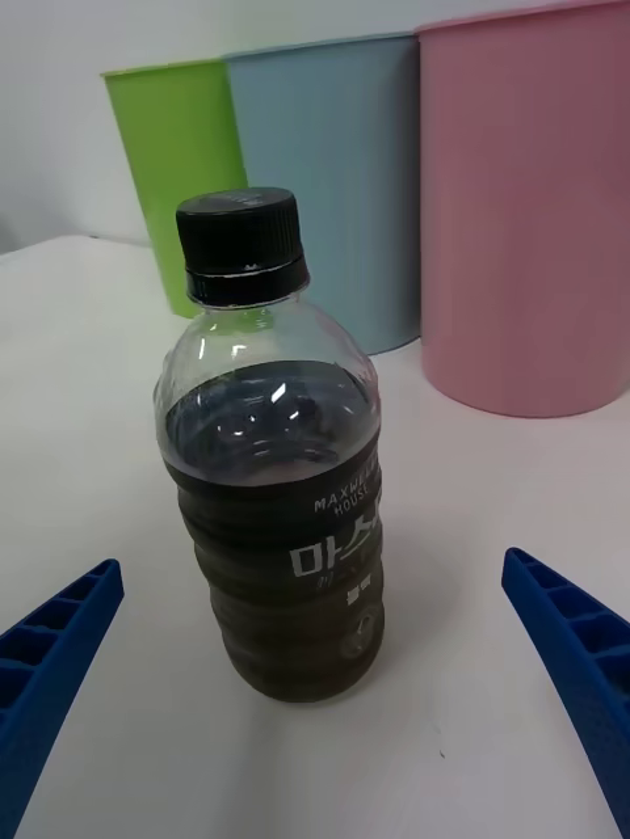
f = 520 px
Question: Please state where the bottle is relative to the camera as three numbers (x, y, z) in centimetres, using axes x right, y up, z backward.
Answer: [-1.0, -0.3, -13.4]

